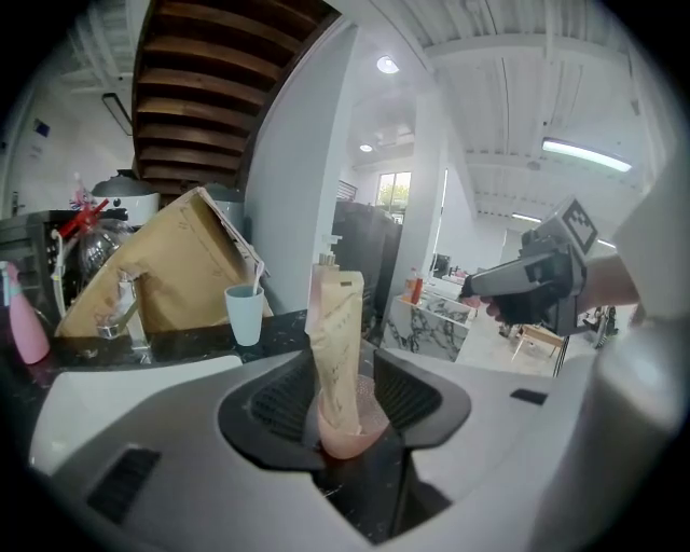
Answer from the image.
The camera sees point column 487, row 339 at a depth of 2.1m.
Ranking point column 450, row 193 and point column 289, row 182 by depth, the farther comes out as point column 450, row 193.
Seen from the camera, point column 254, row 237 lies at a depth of 1.5m.
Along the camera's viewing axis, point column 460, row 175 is 2.4m out.
